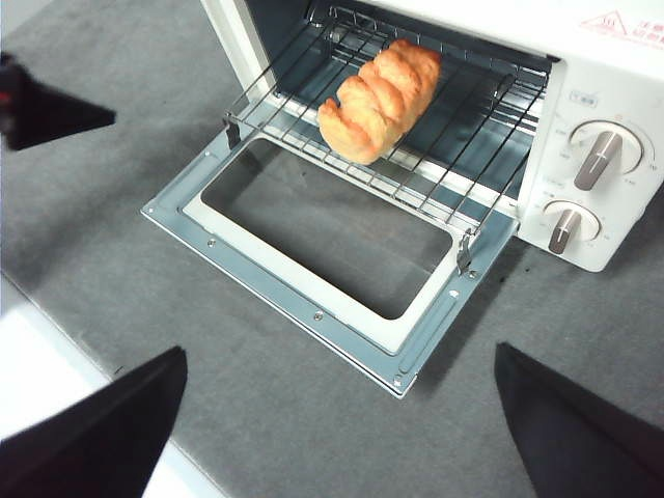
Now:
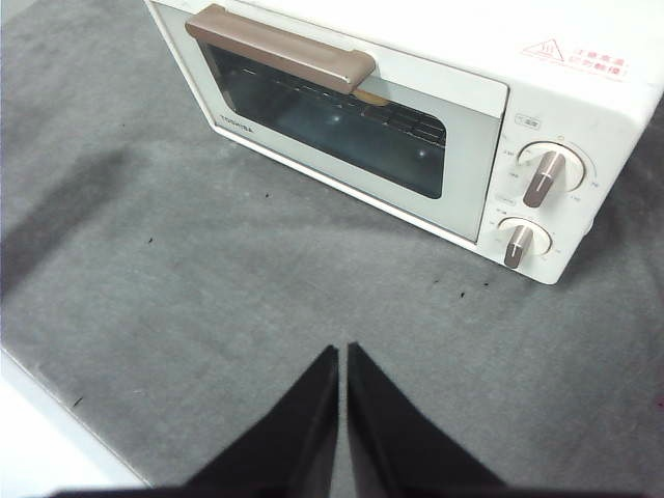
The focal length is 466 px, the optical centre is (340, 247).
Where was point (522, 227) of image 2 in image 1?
[570, 211]
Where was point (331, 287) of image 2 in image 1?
[366, 268]
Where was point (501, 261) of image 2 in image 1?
[545, 247]
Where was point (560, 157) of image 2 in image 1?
[617, 137]
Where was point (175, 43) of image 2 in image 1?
[218, 18]
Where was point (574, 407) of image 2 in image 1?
[615, 398]
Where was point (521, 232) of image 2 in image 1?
[568, 217]
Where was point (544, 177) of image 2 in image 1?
[598, 158]
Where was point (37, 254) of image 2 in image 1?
[82, 227]
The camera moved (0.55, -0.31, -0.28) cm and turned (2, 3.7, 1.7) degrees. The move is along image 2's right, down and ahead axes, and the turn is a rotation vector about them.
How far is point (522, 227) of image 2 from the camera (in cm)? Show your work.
Match in image 1: (570, 211)
Lens distortion: small
Without the rotation = (570, 211) rotated by (-2, -3.7, -1.7) degrees = (532, 222)
Shift in x = 532 - 522 = 10 px
Pixels from centre = 532 - 340 = 192 px
Depth = (focal length · move right - pixels from centre · move ahead) / shift = (466 · 0.55 - 192 · (-0.28)) / 10 = (256.3 - (-53.76)) / 10 = 310.06 / 10 = 31.0 cm
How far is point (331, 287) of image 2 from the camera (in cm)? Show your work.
Match in image 1: (366, 268)
Lens distortion: small
Without the rotation = (366, 268) rotated by (-2, -3.7, -1.7) degrees = (337, 284)
Shift in x = 337 - 331 = 6 px, too small to triangulate
Estimated depth ≈ 41.6 cm
